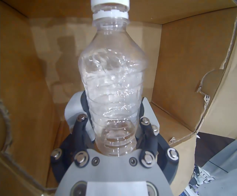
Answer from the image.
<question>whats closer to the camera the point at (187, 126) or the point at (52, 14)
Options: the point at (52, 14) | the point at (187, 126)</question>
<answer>the point at (52, 14)</answer>
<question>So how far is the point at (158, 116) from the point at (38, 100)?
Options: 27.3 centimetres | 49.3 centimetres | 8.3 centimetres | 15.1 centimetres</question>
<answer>27.3 centimetres</answer>
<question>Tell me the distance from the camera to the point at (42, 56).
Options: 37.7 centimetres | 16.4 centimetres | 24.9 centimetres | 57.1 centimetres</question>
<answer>16.4 centimetres</answer>
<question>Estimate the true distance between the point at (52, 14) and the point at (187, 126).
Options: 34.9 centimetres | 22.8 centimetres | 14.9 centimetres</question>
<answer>34.9 centimetres</answer>
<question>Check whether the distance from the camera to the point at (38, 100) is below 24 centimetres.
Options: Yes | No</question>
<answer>Yes</answer>
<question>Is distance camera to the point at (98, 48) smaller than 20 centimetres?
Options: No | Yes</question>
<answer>Yes</answer>
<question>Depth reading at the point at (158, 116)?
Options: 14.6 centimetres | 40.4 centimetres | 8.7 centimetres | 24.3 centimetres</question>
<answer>24.3 centimetres</answer>
